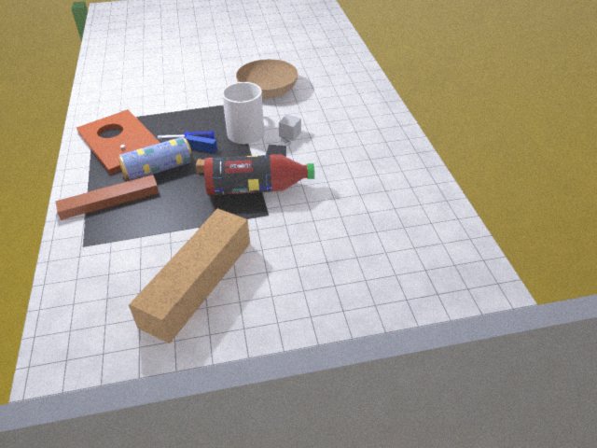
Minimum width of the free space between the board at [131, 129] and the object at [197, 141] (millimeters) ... 43
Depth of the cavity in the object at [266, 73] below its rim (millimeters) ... 41
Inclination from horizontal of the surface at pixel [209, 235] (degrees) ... 0
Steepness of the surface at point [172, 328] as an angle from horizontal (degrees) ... 90
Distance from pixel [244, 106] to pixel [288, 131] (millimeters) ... 111
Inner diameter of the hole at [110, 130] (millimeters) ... 55
